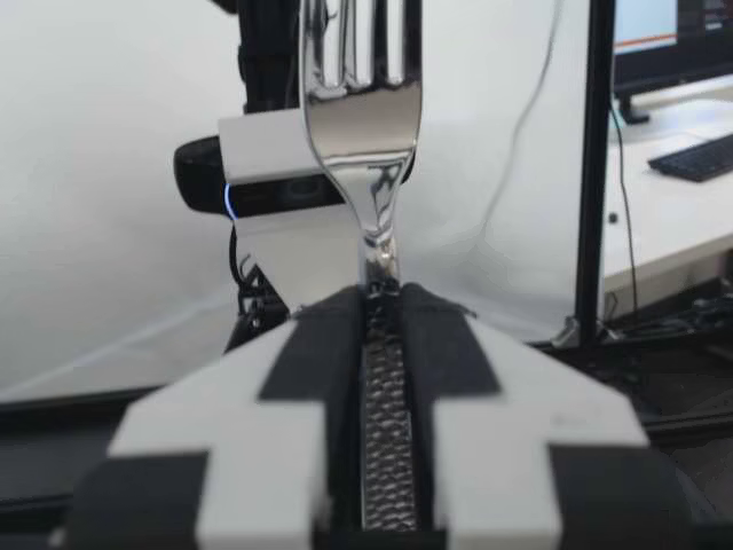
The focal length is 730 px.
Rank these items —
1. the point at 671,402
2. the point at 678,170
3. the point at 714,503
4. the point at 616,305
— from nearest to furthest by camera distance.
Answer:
the point at 714,503 < the point at 671,402 < the point at 616,305 < the point at 678,170

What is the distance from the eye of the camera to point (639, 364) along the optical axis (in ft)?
2.535

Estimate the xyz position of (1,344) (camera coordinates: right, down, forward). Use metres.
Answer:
(-0.425, 0.081, 0.800)

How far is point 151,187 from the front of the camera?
79.0 centimetres

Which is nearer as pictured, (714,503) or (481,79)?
(714,503)

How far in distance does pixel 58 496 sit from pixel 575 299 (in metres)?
0.534

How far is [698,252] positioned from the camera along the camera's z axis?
3.283 ft

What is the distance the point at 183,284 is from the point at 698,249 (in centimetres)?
67.9

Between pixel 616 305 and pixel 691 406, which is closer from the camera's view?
pixel 691 406

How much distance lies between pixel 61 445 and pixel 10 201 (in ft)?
0.852

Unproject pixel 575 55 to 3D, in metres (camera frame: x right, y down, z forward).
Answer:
(0.183, -0.211, 0.716)

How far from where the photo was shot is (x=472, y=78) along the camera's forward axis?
75.5 cm

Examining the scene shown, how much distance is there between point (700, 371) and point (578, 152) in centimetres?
26.2

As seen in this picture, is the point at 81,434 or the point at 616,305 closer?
the point at 81,434

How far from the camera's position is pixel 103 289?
819mm

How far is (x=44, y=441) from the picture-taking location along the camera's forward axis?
684mm

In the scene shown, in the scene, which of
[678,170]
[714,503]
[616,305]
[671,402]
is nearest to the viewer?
[714,503]

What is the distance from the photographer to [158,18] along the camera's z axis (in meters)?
0.720

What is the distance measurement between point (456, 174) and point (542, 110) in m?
0.116

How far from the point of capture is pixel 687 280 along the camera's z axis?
100.0 cm

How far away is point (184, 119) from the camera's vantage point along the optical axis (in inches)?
30.18

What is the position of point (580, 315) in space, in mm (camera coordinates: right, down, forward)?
(203, 48, 779)

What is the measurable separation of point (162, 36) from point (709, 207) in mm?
836
